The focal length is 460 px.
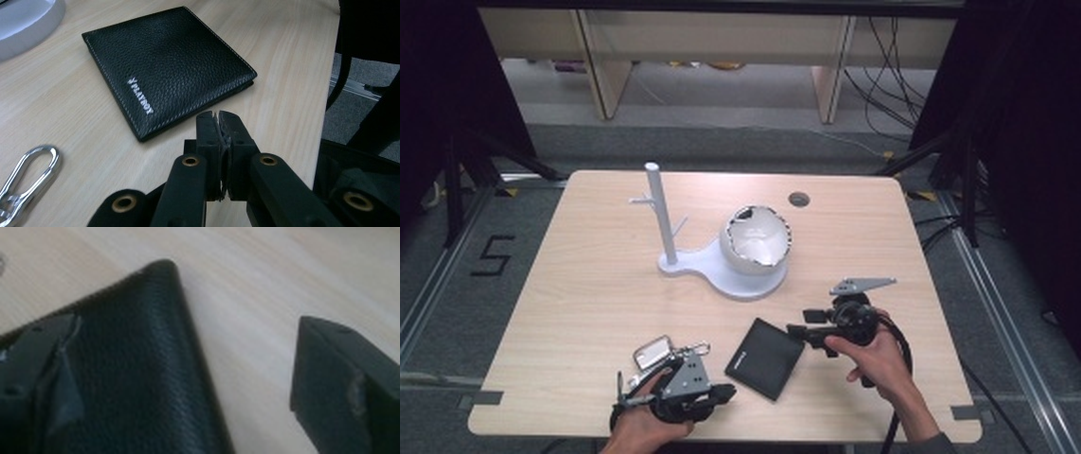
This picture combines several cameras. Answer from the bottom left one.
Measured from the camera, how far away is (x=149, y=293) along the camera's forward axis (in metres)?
0.173

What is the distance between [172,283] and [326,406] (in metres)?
0.096

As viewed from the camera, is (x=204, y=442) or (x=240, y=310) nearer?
(x=204, y=442)

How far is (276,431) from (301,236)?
8.0cm

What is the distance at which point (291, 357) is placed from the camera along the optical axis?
166mm

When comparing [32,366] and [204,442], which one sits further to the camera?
[204,442]

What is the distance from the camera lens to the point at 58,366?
8.1cm

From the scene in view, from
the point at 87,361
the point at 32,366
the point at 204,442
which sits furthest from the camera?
the point at 87,361

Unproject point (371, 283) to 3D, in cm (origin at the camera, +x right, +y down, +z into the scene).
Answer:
(6.0, -2.1, 17.1)

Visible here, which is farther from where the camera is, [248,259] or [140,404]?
[248,259]

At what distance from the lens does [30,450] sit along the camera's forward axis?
67mm

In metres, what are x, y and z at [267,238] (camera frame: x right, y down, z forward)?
(0.027, -0.042, 0.192)

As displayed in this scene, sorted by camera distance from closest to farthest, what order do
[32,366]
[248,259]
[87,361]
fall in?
[32,366]
[87,361]
[248,259]

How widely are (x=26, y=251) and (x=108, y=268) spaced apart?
0.174ft

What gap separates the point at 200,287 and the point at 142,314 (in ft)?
0.103

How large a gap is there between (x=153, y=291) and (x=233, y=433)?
2.33 inches

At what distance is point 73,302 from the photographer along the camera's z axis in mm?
202

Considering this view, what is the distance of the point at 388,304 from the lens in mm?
166

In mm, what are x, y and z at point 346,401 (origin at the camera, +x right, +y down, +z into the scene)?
(25, 11, 85)

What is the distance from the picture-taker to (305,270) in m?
0.180

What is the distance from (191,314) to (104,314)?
0.113 ft

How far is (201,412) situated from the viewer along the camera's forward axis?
14.6 cm

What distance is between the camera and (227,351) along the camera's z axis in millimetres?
173
